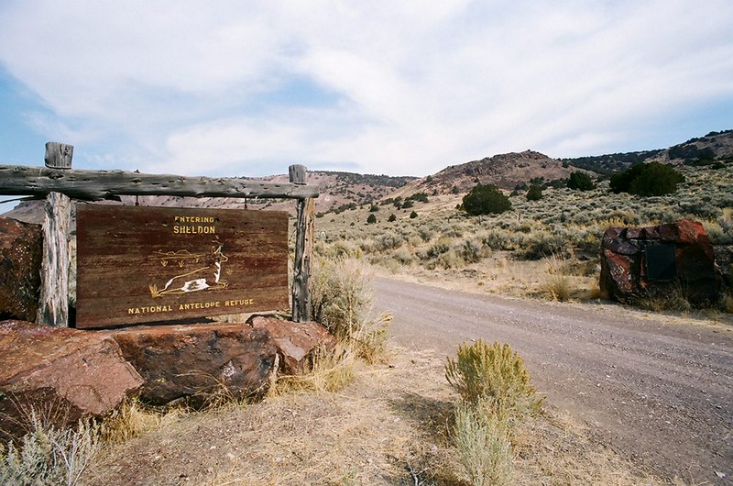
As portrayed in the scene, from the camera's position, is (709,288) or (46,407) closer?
(46,407)

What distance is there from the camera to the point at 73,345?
3.50 m

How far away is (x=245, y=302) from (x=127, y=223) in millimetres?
1578

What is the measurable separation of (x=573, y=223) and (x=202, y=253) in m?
19.7

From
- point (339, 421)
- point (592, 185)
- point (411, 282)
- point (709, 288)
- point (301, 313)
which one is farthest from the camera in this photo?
point (592, 185)

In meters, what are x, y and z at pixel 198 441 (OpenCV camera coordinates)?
(-1.49, 1.76, 3.47)

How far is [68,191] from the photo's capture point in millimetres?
4074

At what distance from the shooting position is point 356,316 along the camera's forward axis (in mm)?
5918

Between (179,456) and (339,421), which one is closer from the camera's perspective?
(179,456)

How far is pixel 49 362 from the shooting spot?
10.5ft

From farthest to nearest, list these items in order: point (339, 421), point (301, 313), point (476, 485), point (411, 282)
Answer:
point (411, 282)
point (301, 313)
point (339, 421)
point (476, 485)

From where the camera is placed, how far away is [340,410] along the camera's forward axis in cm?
422

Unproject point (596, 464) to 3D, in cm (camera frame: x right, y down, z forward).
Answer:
(197, 189, 335)

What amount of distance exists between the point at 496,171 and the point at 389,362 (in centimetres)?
7914

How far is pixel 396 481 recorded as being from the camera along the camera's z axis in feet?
9.99

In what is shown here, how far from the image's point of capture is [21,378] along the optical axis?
2.99 metres

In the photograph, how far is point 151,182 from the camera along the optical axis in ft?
14.6

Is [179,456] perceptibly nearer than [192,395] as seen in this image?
Yes

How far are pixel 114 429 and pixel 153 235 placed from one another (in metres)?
1.99

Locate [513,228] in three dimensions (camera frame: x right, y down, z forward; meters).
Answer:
(7.71, -0.74, 20.53)

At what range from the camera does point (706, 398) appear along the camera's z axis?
174 inches

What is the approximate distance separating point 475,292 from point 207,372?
928 centimetres

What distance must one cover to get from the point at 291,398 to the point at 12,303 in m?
2.85
